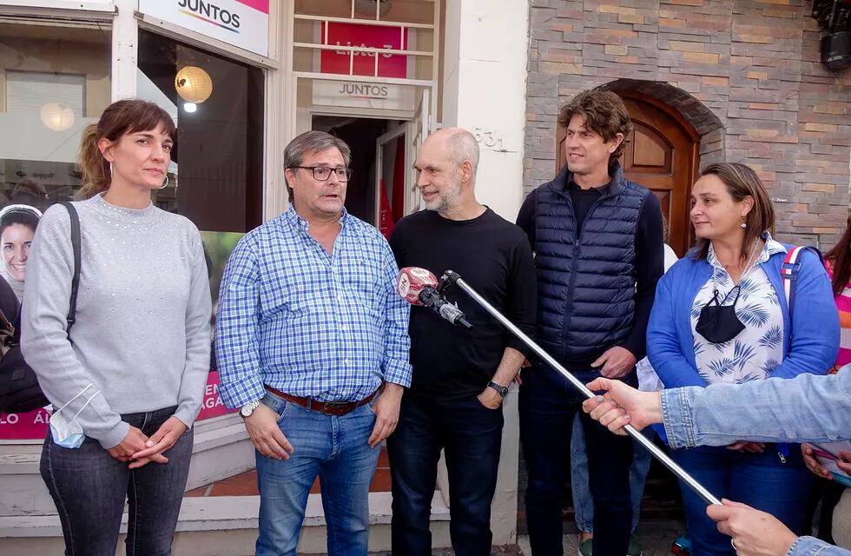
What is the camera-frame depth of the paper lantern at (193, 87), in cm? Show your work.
Edge pixels: (174, 84), (213, 84)
Actual size across the line of sight ≈ 28.1 cm
Size in the image = 213 - 174 = 39 px
Focal length ≈ 620 px
Depth = focal length * actual size / size in the image = 620 * 28.1 / 39 = 446.7 cm
